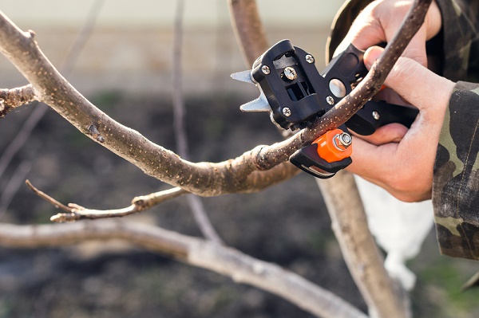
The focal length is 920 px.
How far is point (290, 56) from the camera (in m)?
0.754
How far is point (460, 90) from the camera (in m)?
0.778
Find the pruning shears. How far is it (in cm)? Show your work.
Pixel: (314, 100)
Opposite edges: (254, 64), (409, 126)
Span in pixels = √((409 − 254)² + (126 − 64)²) = 167 px
True span ≈ 13.5 cm
Distance from the camera = focal length × true span ÷ span in pixels = 920 × 13.5 ÷ 167 = 74.4 cm
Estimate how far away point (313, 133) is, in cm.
71.8
